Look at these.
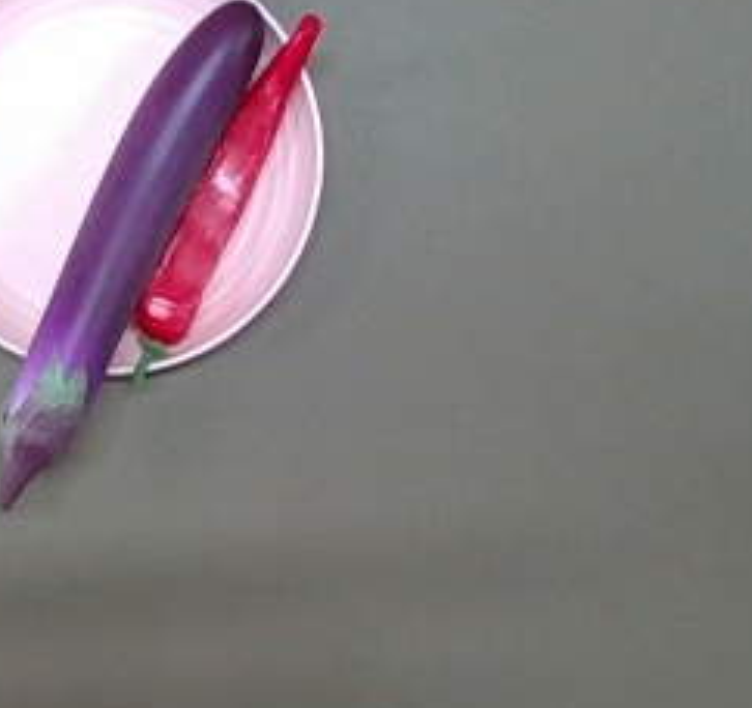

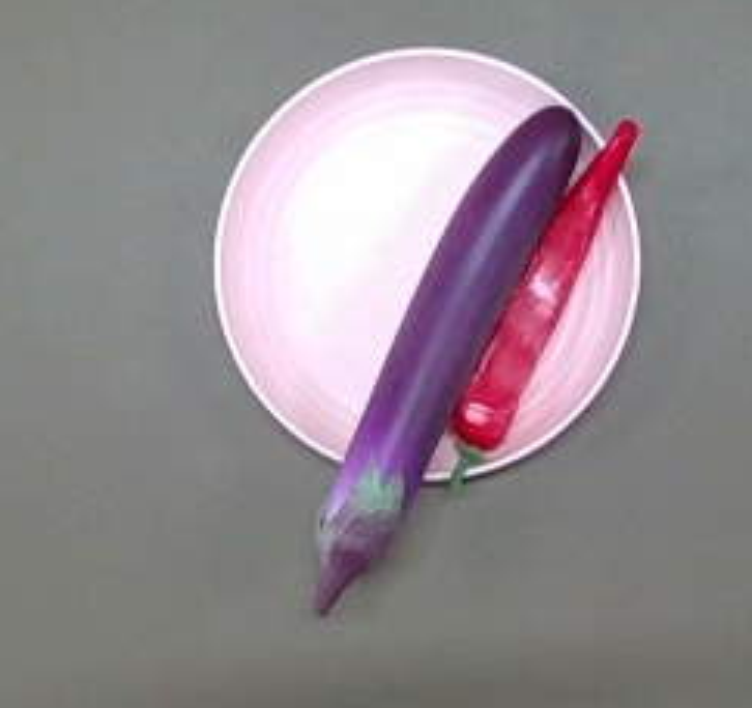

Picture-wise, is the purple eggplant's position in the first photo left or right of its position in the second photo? Left.
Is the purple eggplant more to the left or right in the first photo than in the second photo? Left.
